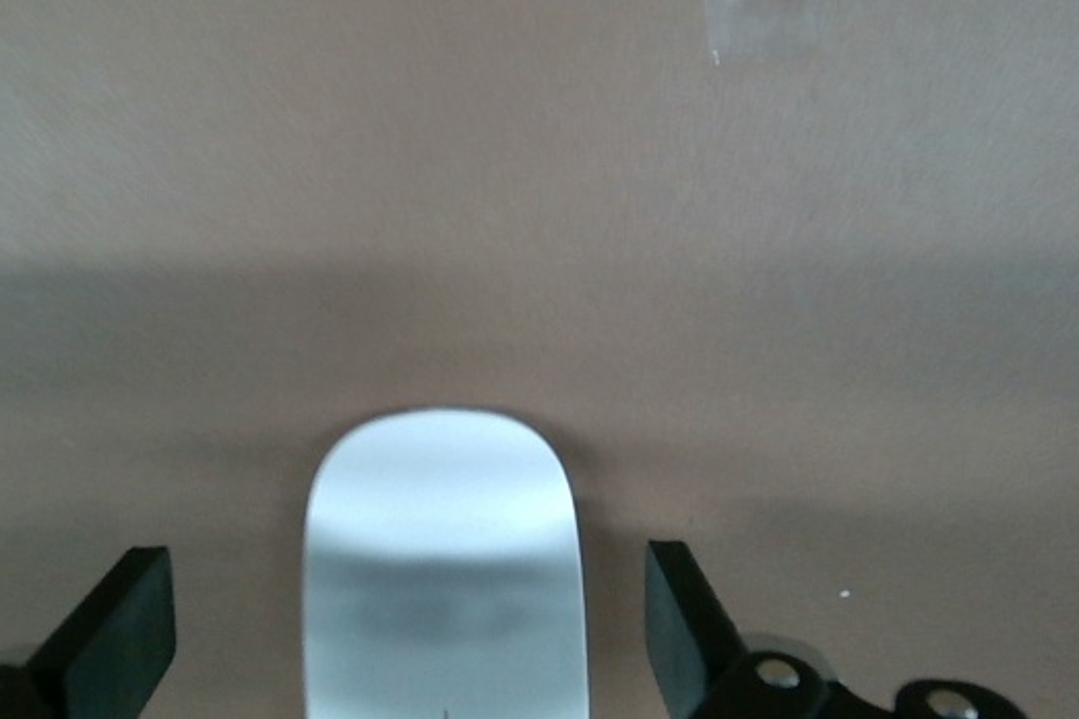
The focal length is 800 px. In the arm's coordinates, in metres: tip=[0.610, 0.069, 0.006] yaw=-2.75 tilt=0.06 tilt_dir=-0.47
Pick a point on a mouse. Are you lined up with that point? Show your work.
Mouse: at (447, 575)
Where the gripper would land: (419, 534)
Offset right in the image ≈ 0.006 m
Offset up in the image ≈ -0.009 m
Image right, in the arm's axes = (cos(yaw), sin(yaw)) = (cos(-2.75), sin(-2.75)) = (-0.924, -0.382)
Image up, in the arm's axes = (-sin(yaw), cos(yaw)) = (0.382, -0.924)
Move = offset right * image right + offset up * image up = 0.006 * (-0.924, -0.382) + (-0.009) * (0.382, -0.924) = (-0.009, 0.006) m
Target = tip + move = (0.610, 0.069) + (-0.009, 0.006) = (0.601, 0.075) m
Distance to move = sqrt((-0.009)^2 + 0.006^2) = 0.011 m
Lined up (within 0.02 m)? 0.011 < 0.02, so yes
